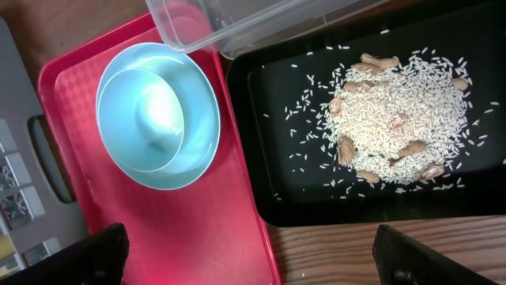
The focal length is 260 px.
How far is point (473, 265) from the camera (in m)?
0.27
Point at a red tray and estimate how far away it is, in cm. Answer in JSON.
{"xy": [195, 226], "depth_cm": 36.0}
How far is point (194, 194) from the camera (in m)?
0.35
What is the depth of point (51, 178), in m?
0.40
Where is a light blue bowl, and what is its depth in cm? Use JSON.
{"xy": [150, 56], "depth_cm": 31.3}
